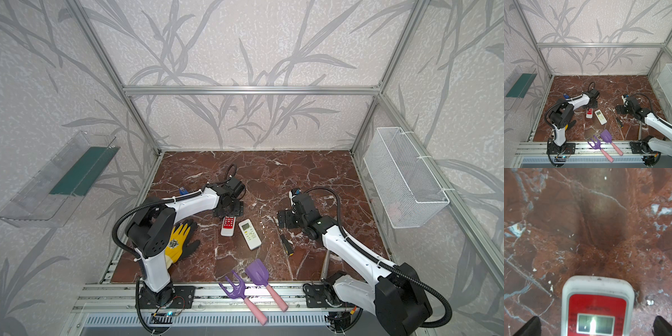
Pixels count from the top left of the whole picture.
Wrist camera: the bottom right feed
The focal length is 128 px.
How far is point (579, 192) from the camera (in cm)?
9.5
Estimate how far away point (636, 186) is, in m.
0.09
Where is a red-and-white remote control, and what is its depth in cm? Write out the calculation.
Pixel: (597, 305)
Opposite edges: (561, 320), (630, 322)
Span in the image = sqrt((630 - 561)^2 + (322 - 320)^2) = 69 px
Physical span: about 5.2 cm
Depth = focal length * physical span / span in the image = 128 * 5.2 / 69 = 9.6 cm
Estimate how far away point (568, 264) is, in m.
0.11
